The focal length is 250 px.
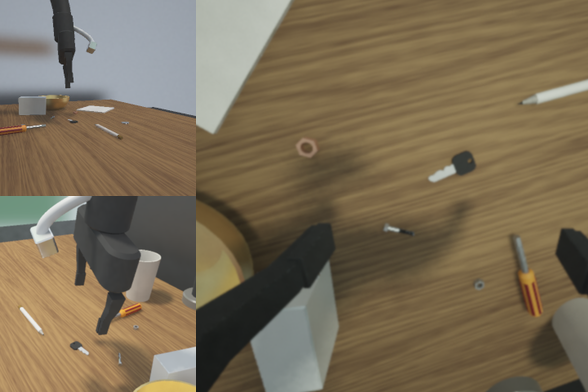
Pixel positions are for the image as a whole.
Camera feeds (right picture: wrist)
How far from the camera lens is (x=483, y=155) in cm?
19.8

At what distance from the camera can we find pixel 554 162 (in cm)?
19.7

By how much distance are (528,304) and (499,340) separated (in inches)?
2.63

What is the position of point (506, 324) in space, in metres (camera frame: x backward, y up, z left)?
(-0.272, -0.150, -0.136)

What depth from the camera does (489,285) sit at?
0.250m

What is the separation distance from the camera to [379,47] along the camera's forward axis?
0.172 meters

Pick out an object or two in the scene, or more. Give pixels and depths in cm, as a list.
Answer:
- key (456, 166): 19.9 cm
- screwdriver (527, 281): 22.9 cm
- nut (304, 150): 20.0 cm
- bolt (397, 230): 22.2 cm
- block (298, 340): 19.7 cm

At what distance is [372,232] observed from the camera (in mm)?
229

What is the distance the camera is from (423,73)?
0.579ft

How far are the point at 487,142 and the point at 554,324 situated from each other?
23.7 cm

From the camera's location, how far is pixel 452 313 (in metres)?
0.265

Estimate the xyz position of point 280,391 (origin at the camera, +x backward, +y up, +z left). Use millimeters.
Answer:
(-217, -144, 77)

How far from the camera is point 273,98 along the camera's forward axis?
0.624 ft

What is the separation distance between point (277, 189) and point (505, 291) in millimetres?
240
